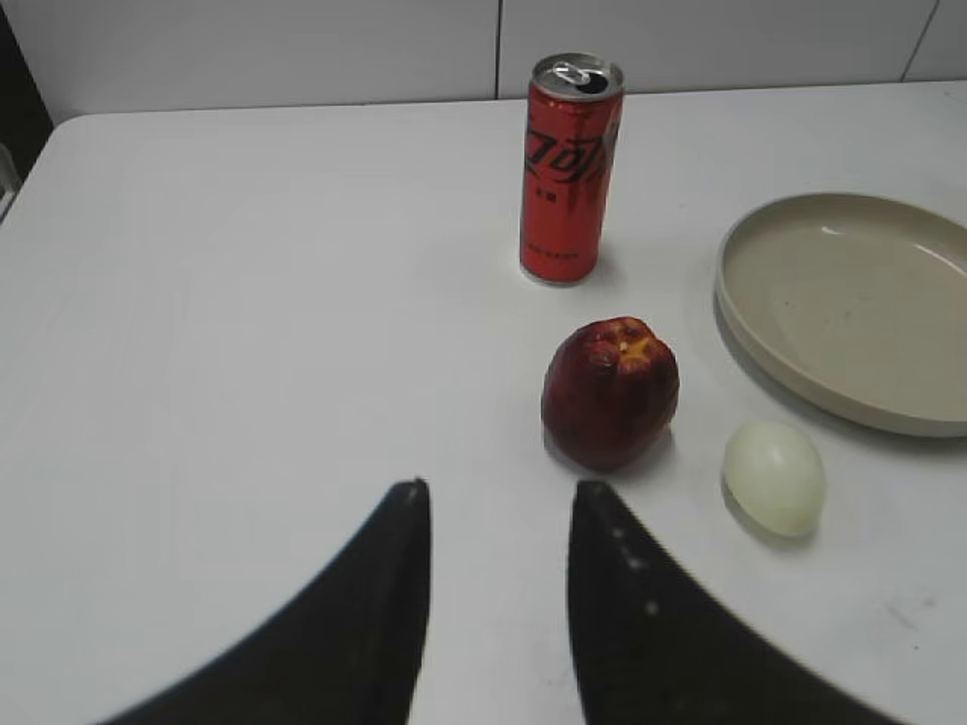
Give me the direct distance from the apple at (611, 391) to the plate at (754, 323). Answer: The vector from the apple to the plate has a length of 152 millimeters.
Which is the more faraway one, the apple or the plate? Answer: Between the apple and the plate, the more distant from the lens is the plate.
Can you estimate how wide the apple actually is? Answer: Measured across, the apple comes to 74 millimeters.
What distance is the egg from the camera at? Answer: In this image, the depth of the egg is roughly 335 millimeters.
